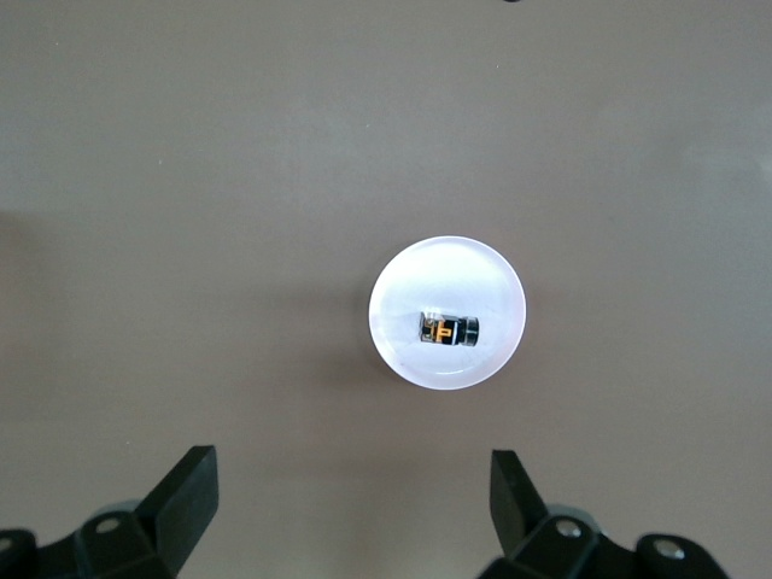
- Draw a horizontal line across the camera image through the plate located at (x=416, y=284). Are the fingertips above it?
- No.
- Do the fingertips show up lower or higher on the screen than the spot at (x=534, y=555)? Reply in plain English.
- In the picture, the fingertips appear higher than the spot at (x=534, y=555).
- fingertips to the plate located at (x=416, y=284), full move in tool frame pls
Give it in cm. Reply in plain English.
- 4.8 centimeters to the right, 2.3 centimeters up and 40.2 centimeters forward in the gripper frame.
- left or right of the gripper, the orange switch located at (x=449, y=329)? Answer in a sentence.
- I'd say right.
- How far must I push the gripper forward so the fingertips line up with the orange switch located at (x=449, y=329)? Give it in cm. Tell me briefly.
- 37.1 centimeters.
